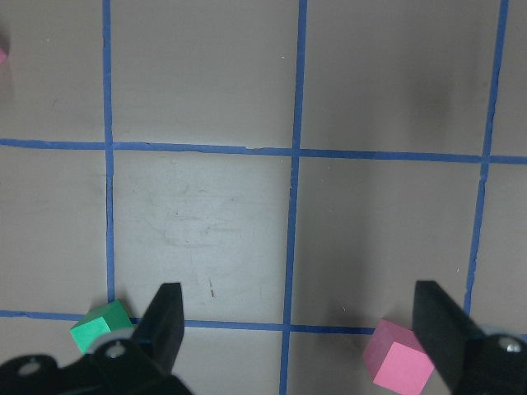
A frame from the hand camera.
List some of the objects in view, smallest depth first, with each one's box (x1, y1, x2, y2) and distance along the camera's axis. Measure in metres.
1. pink cube: [363, 319, 434, 395], 0.464 m
2. green cube: [70, 300, 133, 354], 0.493 m

